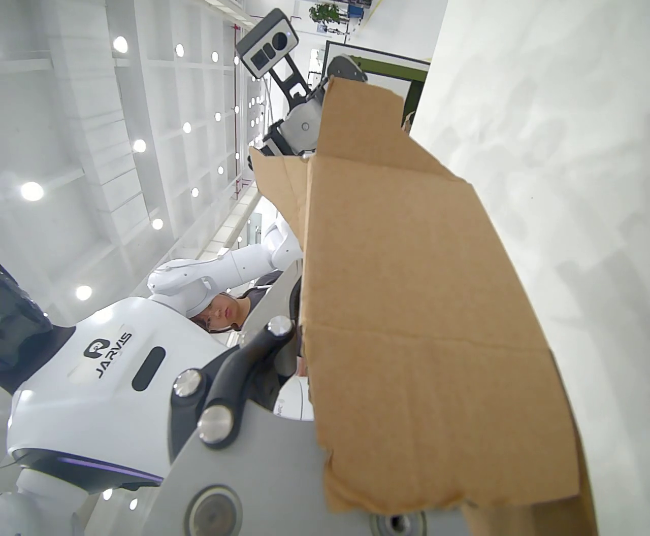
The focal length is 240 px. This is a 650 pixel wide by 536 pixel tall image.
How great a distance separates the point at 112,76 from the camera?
11.757 ft

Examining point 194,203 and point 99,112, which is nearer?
point 99,112

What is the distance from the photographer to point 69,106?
3187 mm

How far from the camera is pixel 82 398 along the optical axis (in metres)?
0.289

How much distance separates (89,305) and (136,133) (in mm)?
3184

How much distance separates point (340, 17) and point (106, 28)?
14.149ft

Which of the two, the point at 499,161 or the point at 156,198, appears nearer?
the point at 499,161

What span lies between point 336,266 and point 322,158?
2.18 inches

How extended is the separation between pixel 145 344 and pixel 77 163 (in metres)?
5.047

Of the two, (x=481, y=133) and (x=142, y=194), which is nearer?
(x=481, y=133)

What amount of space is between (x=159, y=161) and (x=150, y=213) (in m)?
1.079

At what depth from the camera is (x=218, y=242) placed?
21.066ft

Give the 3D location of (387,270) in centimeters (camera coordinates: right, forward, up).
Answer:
(2.1, 7.4, -0.4)

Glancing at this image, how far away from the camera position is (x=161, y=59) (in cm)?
424.3

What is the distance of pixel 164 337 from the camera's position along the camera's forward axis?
395mm

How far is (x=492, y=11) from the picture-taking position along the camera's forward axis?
1.016 ft

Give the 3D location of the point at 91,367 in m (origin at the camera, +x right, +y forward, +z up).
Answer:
(-0.314, 0.312, -0.156)

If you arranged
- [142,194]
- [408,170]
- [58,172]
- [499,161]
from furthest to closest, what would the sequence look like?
1. [142,194]
2. [58,172]
3. [499,161]
4. [408,170]

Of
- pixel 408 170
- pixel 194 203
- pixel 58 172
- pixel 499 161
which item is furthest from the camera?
pixel 194 203

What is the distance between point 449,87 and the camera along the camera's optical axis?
0.417 metres

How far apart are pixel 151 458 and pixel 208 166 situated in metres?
6.997

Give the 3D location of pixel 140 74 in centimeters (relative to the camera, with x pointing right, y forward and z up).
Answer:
(-306.4, 388.8, 310.9)

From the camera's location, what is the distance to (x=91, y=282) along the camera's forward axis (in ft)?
12.685
